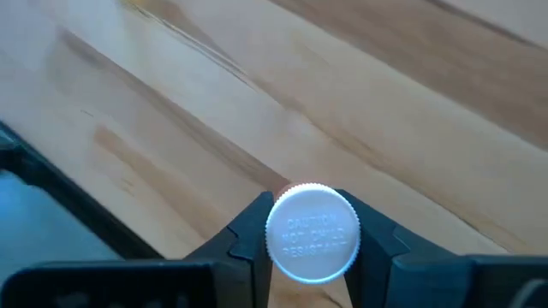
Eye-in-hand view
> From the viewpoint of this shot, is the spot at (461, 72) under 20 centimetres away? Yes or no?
Yes
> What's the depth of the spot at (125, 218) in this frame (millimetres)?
202 millimetres
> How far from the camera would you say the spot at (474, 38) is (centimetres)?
15.0 centimetres
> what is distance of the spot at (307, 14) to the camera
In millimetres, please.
170 millimetres
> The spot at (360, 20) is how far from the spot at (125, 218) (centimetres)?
20.7 centimetres
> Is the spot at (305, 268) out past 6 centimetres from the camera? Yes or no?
Yes
